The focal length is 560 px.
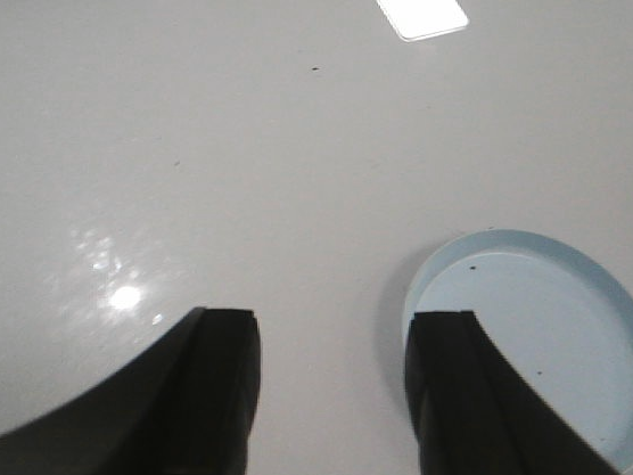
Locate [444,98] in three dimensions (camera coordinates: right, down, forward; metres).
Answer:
(0.121, -0.131, 0.521)

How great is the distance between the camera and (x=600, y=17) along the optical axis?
594 millimetres

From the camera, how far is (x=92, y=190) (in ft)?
1.467

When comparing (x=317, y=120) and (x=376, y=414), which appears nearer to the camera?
(x=376, y=414)

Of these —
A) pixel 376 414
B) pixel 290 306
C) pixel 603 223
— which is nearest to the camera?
pixel 376 414

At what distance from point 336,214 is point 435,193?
3.47 inches

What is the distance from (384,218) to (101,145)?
0.790 feet

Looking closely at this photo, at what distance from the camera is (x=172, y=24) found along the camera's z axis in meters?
0.541

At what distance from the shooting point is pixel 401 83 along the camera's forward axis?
0.526 meters

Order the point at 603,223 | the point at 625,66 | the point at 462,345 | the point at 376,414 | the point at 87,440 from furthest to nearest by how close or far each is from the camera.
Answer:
the point at 625,66 → the point at 603,223 → the point at 376,414 → the point at 462,345 → the point at 87,440

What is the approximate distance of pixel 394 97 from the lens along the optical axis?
517mm

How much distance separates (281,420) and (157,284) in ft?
0.436

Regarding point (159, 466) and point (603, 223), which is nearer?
point (159, 466)

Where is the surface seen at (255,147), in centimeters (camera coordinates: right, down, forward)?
(-5.2, -7.7, 47.8)

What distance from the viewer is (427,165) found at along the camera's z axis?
48.1cm

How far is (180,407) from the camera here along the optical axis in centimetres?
8.8

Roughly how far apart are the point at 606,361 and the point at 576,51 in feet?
1.078

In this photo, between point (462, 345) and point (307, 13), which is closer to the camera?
point (462, 345)

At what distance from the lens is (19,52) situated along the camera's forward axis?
0.510 metres

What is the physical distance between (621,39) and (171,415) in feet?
2.124

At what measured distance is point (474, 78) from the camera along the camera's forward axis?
1.763ft

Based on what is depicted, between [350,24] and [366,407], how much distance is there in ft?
1.235

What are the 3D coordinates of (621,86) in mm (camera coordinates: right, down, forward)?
(303, -151, 546)
